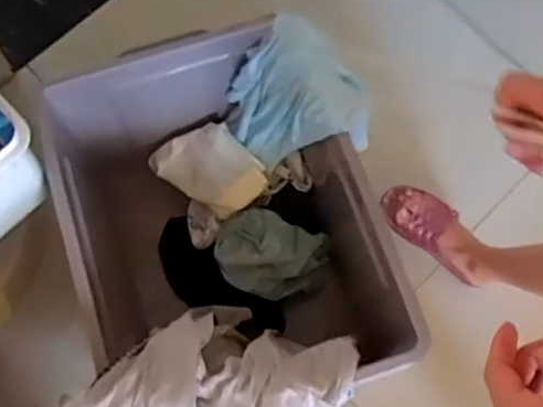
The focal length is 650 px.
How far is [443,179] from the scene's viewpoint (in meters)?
1.104

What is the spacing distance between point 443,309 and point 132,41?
0.721m

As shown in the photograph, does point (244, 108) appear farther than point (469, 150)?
No

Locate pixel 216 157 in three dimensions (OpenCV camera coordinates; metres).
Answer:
(-0.084, -0.071, 0.989)

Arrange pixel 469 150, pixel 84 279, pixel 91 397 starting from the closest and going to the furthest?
pixel 91 397 → pixel 84 279 → pixel 469 150

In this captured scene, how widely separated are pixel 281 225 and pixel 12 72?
1.924 feet

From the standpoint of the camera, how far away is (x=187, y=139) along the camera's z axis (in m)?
1.007

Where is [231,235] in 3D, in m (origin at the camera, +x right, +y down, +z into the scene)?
(-0.061, 0.048, 0.979)

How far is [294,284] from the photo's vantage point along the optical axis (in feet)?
3.264

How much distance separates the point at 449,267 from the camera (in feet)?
3.443

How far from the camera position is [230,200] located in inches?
39.02

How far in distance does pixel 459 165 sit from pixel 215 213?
0.415 m

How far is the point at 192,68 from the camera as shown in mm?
893

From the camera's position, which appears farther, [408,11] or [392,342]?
[408,11]

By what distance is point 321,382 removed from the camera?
2.378ft

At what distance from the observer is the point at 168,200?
111.2 centimetres

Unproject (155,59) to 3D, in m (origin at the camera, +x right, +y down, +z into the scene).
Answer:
(-0.155, -0.192, 0.855)

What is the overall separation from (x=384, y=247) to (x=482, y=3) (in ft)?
2.051

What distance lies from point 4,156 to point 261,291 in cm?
43.9

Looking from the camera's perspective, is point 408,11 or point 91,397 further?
point 408,11

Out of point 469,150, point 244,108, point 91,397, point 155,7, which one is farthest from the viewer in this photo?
point 155,7

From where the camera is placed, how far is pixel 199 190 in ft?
3.280

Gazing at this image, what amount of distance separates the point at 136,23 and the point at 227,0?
18.6 cm
